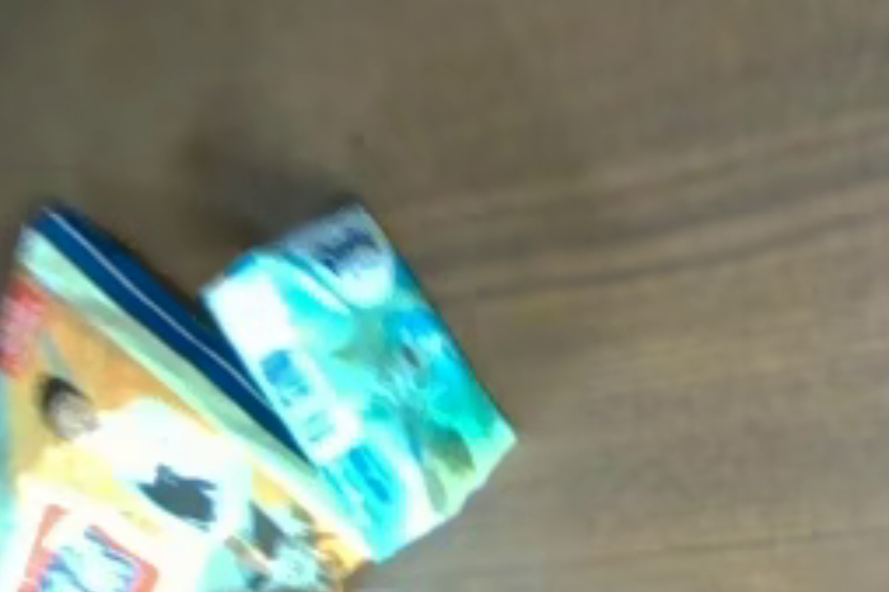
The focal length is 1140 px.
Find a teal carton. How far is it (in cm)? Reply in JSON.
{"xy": [320, 310], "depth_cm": 28.7}
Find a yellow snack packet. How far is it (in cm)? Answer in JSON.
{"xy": [148, 544], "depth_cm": 31.8}
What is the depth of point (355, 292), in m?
0.293
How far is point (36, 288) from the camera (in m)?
0.325
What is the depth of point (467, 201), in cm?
29.6
